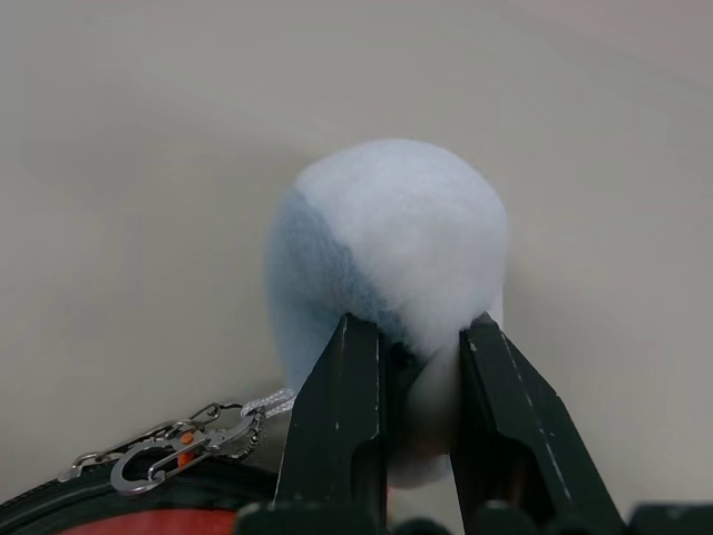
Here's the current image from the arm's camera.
Depth of pixel (283, 246) from the viewer? Answer in cm. Answer: 9.0 cm
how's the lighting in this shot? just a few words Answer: soft and a bit dim
Find the distance between the fuzzy ball at pixel (390, 268) and the camera. Answer in cm. Answer: 7.3 cm
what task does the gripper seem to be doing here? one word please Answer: grasping
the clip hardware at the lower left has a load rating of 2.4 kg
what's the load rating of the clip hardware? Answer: 2.4 kg
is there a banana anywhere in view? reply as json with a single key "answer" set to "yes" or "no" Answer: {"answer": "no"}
